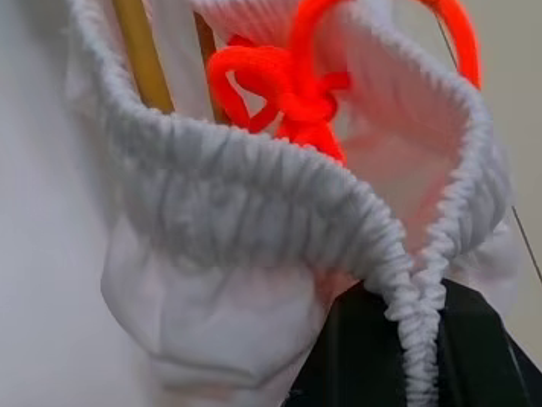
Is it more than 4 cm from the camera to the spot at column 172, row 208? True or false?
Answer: True.
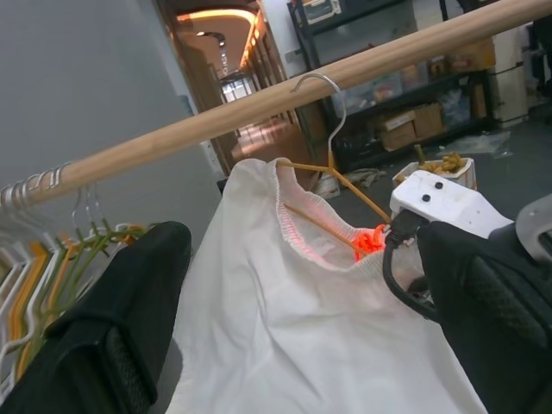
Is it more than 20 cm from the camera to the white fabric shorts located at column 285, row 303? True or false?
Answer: True.
